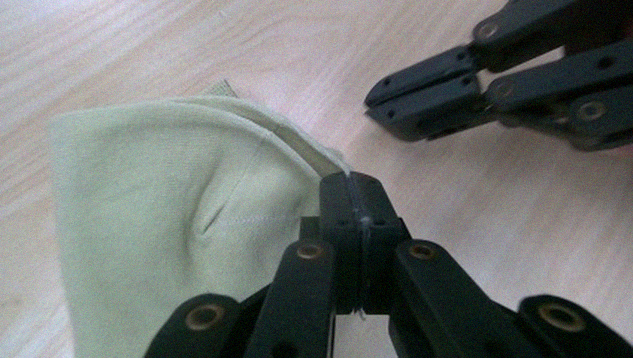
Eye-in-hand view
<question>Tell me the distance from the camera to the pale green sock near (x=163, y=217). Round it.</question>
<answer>10 centimetres</answer>
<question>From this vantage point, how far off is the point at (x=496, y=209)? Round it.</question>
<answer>15 centimetres</answer>
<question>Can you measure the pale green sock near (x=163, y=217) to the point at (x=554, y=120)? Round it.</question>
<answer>12 centimetres</answer>
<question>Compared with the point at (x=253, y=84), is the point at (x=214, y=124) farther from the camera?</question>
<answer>no</answer>
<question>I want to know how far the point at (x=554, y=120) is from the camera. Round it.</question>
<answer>9 centimetres</answer>
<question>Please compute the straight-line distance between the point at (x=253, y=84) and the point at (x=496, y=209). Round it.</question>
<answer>13 centimetres</answer>
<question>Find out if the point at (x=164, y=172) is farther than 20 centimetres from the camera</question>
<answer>no</answer>
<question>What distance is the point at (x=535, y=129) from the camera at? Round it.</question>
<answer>10 centimetres</answer>
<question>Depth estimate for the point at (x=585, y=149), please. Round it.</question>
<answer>9 centimetres</answer>
